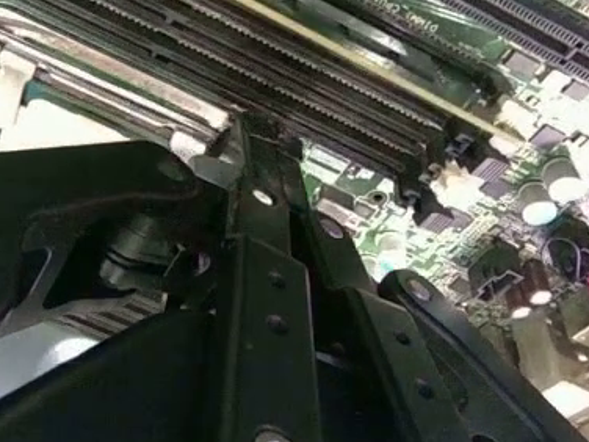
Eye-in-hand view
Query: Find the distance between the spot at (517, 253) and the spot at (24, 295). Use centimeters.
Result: about 14.2 cm
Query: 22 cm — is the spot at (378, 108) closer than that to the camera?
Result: yes
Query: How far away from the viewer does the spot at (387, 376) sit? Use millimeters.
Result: about 86 mm
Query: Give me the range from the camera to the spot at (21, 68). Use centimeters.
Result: about 15.1 cm
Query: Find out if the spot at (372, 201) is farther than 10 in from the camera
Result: no
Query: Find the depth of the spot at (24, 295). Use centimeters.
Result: about 8.8 cm
